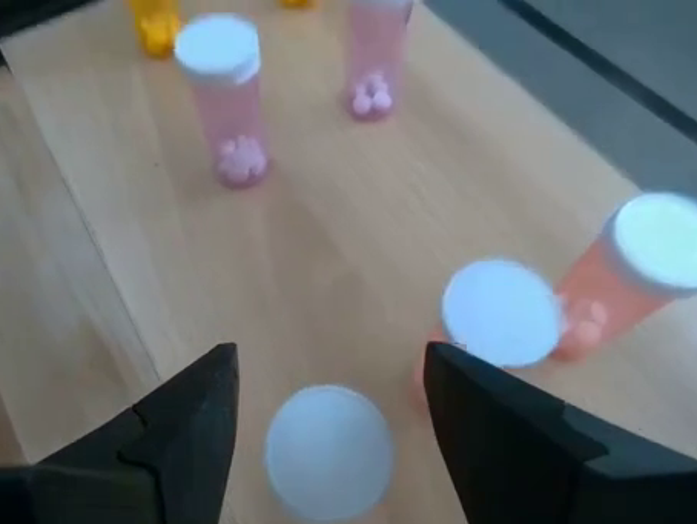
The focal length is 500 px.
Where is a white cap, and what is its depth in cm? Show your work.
Pixel: (329, 440)
Edge pixels: (330, 386), (330, 521)
Span in pixels = 521 - 386 = 135 px
Actual span ≈ 2.5 cm
Depth = focal length * actual span / span in pixels = 500 * 2.5 / 135 = 9.3 cm
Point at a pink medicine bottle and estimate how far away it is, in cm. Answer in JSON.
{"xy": [215, 48], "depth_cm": 15.4}
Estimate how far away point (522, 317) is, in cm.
10.9
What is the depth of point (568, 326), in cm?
15.8
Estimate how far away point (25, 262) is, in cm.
36.5
